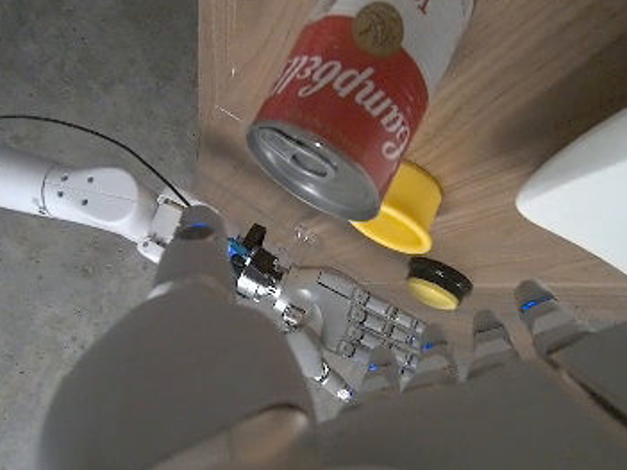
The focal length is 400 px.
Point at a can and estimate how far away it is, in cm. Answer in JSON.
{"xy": [359, 79], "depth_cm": 15.1}
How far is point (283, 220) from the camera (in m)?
0.72
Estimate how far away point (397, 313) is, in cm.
49.3
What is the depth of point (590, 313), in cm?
40.8
